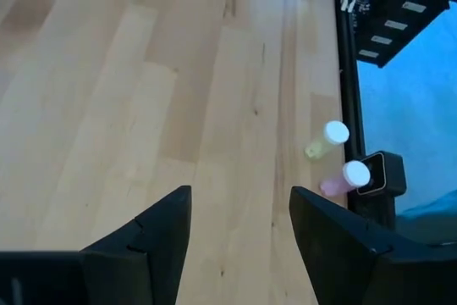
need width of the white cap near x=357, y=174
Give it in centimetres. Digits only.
2.9

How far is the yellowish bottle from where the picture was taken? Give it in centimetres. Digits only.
29.2

